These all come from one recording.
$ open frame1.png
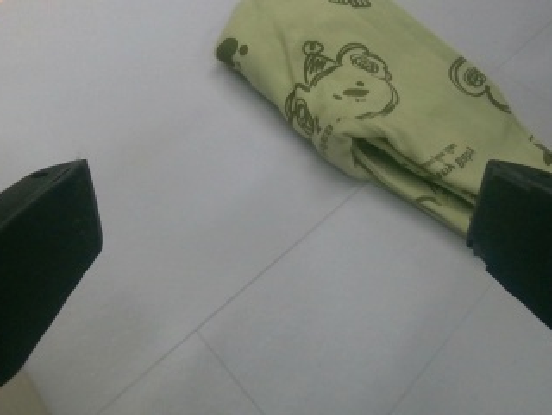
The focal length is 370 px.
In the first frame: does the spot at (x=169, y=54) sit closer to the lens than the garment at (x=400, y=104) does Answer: No.
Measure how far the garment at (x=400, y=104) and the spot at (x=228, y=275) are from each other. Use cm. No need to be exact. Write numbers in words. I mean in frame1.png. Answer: Fifteen centimetres.
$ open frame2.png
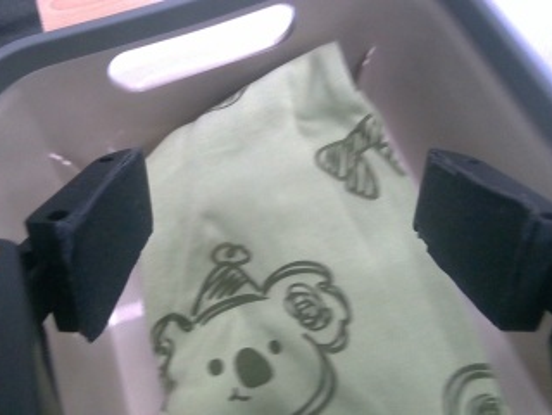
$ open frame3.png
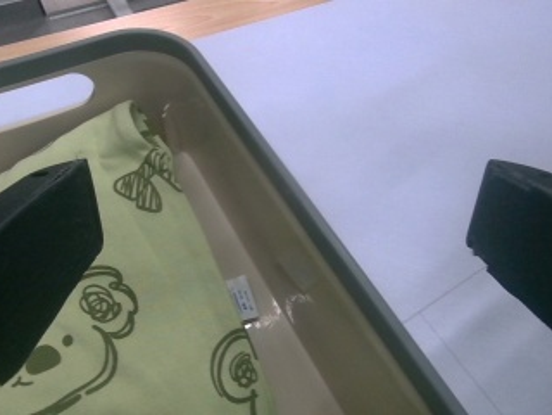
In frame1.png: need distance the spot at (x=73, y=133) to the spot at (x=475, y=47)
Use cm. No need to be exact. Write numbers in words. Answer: Thirty-two centimetres.
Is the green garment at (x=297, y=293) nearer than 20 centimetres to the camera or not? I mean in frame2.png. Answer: Yes.
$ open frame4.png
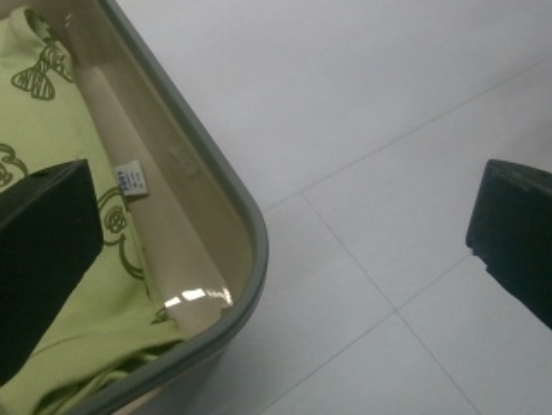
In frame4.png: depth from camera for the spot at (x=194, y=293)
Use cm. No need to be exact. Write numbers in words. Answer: Twenty centimetres.
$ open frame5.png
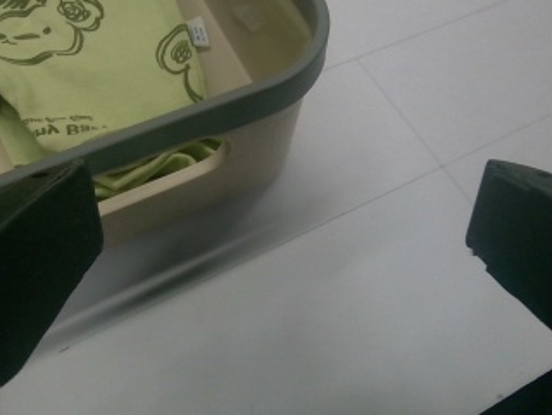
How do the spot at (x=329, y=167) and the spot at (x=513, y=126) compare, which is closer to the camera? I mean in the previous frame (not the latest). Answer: The spot at (x=329, y=167).
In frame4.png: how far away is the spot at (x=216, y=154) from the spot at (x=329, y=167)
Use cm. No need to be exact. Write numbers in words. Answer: Thirteen centimetres.
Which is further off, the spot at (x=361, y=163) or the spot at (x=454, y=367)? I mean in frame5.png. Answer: The spot at (x=361, y=163).
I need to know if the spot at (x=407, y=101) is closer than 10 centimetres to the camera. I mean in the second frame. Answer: No.
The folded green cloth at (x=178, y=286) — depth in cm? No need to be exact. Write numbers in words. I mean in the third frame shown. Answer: Eighteen centimetres.
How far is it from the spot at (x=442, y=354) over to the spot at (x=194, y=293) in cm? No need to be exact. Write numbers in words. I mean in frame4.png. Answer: Fourteen centimetres.
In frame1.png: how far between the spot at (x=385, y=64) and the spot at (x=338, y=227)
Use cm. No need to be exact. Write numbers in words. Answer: Twelve centimetres.
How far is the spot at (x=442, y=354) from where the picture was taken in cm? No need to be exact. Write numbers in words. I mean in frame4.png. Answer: Twenty centimetres.
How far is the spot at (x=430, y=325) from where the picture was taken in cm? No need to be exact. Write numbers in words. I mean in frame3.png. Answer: Twenty-two centimetres.
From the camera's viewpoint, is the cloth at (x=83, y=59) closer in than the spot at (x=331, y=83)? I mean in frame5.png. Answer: Yes.
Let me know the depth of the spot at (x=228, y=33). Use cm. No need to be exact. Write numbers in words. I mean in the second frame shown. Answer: Seventeen centimetres.
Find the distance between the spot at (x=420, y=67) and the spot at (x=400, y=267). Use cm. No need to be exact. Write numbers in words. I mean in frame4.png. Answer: Nineteen centimetres.
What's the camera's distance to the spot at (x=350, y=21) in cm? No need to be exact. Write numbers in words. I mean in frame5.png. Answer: Twenty-six centimetres.
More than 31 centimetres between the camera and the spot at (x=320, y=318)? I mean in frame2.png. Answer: No.
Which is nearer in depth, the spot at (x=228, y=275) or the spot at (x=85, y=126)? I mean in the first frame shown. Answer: The spot at (x=228, y=275).
